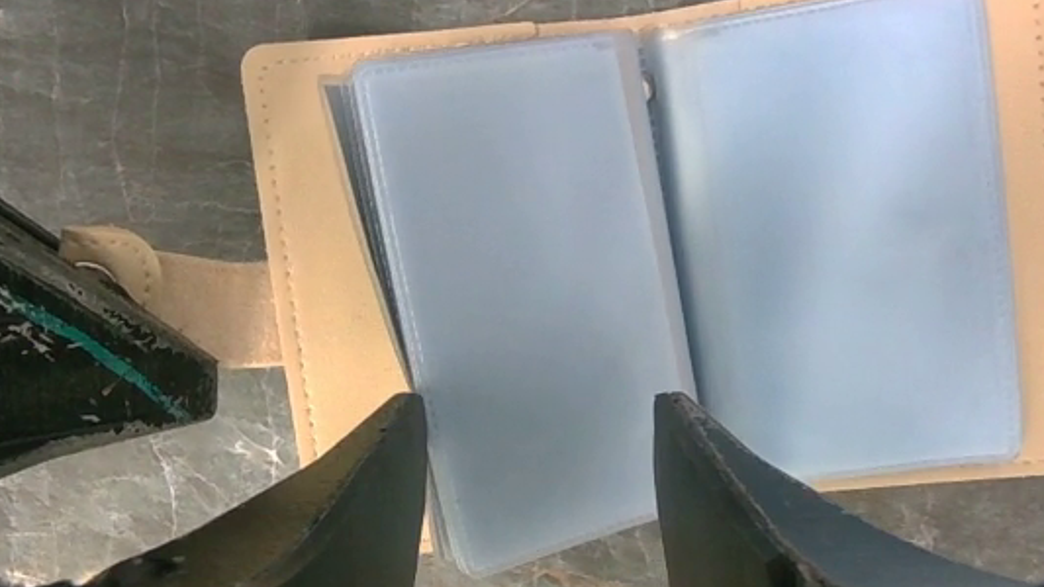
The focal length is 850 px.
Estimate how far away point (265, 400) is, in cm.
20.3
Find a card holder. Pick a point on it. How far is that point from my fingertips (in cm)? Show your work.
Where the fingertips would meet: pixel (541, 411), depth ≈ 14.9 cm
Card holder: pixel (825, 96), depth ≈ 16.4 cm
Forward = object depth − fingertip depth = 16.4 − 14.9 = 1.5 cm
Right of the fingertips ≈ 5.5 cm
Down from the fingertips ≈ -5.9 cm
Total distance = √(forward² + right² + down²) = √(1.5² + 5.5² + (-5.9)²) = 8.2 cm
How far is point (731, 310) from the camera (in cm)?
17.2
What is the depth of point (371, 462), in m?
0.107
